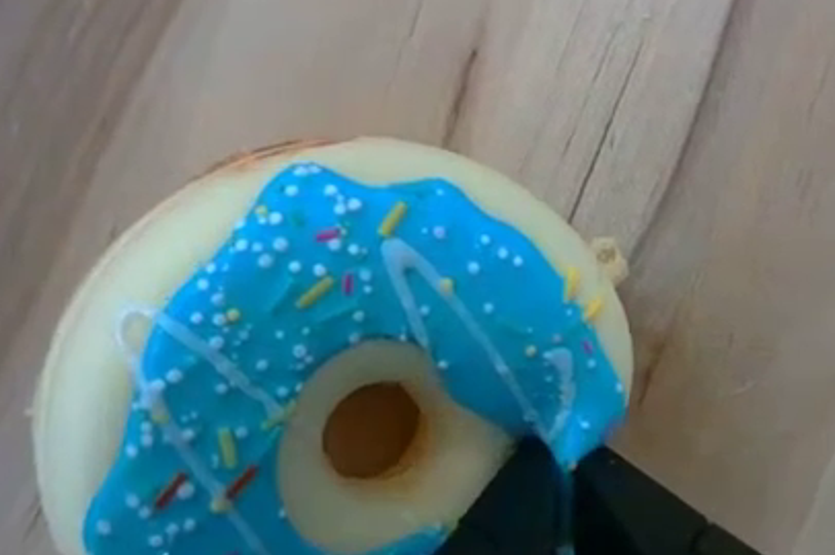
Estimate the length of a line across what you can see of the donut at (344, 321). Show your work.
Real span ≈ 7.5 cm
Edges: (44, 371), (630, 371)
Span in the image = 630 − 44 = 586 px
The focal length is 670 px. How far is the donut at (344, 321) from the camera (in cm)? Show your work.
Depth = focal length × real span / span in the image = 670 × 7.5 / 586 = 8.6 cm
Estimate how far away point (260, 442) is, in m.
0.080
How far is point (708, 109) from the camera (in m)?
0.114
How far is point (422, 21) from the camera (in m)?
0.102
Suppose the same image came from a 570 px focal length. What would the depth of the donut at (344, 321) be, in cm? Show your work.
Depth = focal length × real span / span in the image = 570 × 7.5 / 586 = 7.3 cm
